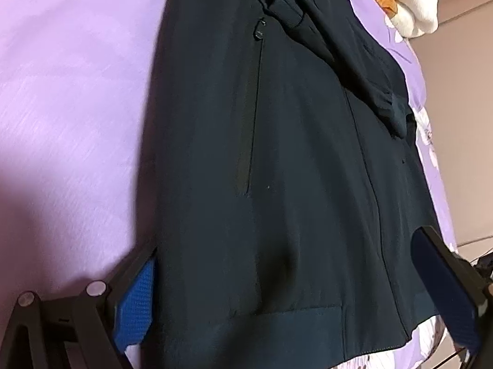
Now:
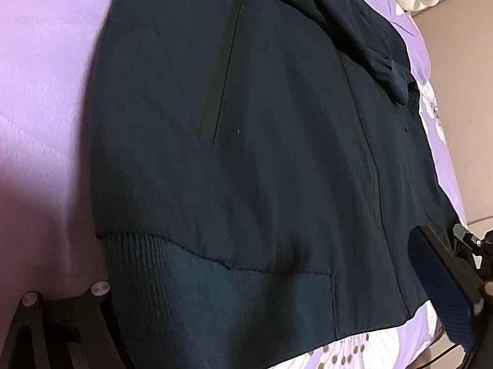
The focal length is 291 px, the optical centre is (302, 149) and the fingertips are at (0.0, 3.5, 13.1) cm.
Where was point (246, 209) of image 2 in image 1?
[273, 254]
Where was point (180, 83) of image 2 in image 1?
[215, 138]
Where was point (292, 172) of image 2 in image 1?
[310, 216]
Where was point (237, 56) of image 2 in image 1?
[261, 104]
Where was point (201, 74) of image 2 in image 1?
[231, 127]
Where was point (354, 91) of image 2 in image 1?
[358, 130]
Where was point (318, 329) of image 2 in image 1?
[331, 352]
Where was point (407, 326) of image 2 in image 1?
[404, 348]
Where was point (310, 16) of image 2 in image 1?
[320, 55]
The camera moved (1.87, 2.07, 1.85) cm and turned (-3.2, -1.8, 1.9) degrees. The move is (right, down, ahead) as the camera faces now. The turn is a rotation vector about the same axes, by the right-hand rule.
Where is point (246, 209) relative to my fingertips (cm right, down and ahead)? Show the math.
Same point in image 1: (273, 254)
Lens distortion: small
Without the rotation = (273, 254) rotated by (3.2, 1.8, -1.9) degrees = (286, 236)
Parallax in x = 286 - 246 = 40 px
Pixels from centre = 286 - 302 = -16 px
Depth = (focal length * move right - pixels from centre * move ahead) / parallax = (291 * 1.87 - (-16) * 1.85) / 40 = (544.17 - (-29.6)) / 40 = 573.77 / 40 = 14.3 cm
Right of the camera = (x - centre x) * depth / focal length = (246 - 302) * 14.3 / 291 = -2.8 cm
Down from the camera = (y - centre y) * depth / focal length = (209 - 149) * 14.3 / 291 = 2.9 cm
Offset = (right, down, depth) - fingertips = (-2.8, 2.9, 14.3) - (0.0, 3.5, 13.1) = (-2.8, -0.6, 1.2) cm
Between the fingers? maybe
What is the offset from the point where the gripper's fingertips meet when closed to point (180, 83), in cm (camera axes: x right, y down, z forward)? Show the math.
Same point in image 1: (215, 138)
Lens distortion: too large to triangulate
Estimated depth ~ 13.0 cm
Right of the camera ~ -5.9 cm
Down from the camera ~ -3.2 cm
Offset = (right, down, depth) - fingertips = (-5.9, -3.2, 13.0) - (0.0, 3.5, 13.1) = (-5.9, -6.7, -0.1) cm
Between the fingers? no
